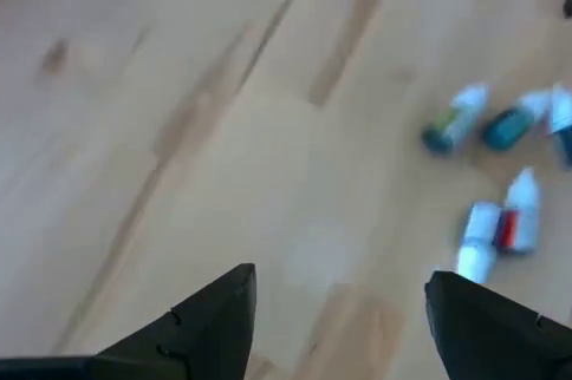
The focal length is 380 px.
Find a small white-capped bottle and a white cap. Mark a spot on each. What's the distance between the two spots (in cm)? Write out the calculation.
Small white-capped bottle: pixel (518, 225), depth ≈ 19.9 cm
White cap: pixel (569, 113), depth ≈ 22.0 cm
Difference across the image ≈ 7.7 cm
Depth difference = 22.0 - 19.9 = 2.1 cm
Straight-line distance = sqrt(difference across the image^2 + depth difference^2) = sqrt(7.7^2 + 2.1^2) = 8.0 cm
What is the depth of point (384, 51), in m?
0.22
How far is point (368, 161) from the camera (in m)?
0.21
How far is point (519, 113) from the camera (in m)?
0.21
